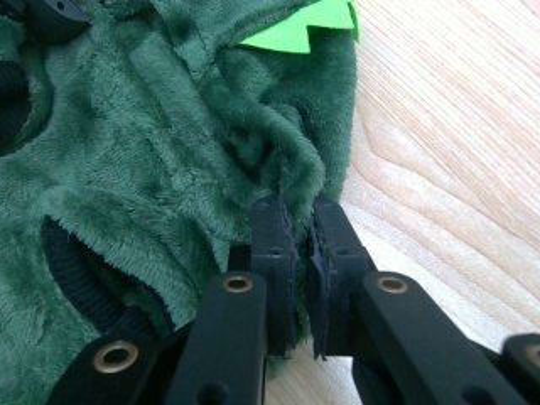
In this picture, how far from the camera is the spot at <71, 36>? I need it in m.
~0.128 m
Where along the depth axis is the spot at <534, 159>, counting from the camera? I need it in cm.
~14.2 cm
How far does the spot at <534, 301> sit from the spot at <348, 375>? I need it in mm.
~68 mm
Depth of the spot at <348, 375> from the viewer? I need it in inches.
~4.6 in
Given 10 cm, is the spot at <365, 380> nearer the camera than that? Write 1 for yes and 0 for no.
1
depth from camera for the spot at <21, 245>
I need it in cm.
~9.9 cm
